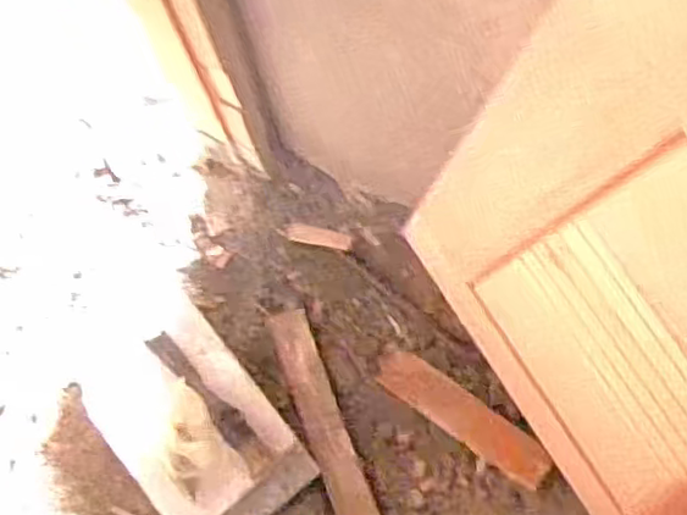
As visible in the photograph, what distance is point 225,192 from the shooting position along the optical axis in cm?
124.0

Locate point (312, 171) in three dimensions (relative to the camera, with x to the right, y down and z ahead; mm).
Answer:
(-46, -130, 1203)

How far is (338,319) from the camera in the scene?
1.21m

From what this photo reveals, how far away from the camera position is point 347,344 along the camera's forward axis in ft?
3.94

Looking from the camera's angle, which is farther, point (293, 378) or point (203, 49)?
point (293, 378)

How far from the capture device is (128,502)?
1.19m

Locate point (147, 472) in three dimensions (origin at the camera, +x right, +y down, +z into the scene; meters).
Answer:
(-0.260, 0.285, 1.058)

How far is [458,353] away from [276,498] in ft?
1.11

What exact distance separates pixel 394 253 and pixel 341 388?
222 millimetres

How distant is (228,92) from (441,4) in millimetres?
364

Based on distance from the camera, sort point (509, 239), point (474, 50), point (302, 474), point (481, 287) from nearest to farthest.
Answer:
1. point (474, 50)
2. point (509, 239)
3. point (481, 287)
4. point (302, 474)

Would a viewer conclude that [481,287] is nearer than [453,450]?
Yes

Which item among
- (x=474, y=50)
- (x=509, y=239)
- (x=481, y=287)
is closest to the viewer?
(x=474, y=50)

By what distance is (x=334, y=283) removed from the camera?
122.4 centimetres

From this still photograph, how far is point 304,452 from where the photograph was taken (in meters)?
1.15

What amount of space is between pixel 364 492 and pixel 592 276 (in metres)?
0.59

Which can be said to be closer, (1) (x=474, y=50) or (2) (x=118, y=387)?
(1) (x=474, y=50)

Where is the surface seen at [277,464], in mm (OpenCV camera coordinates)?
(-91, 285, 1108)

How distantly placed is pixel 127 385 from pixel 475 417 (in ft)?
1.69

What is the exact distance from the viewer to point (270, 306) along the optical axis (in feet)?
3.99

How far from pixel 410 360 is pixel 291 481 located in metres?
0.25

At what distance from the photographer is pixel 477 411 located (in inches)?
47.12

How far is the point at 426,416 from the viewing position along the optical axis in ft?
3.92
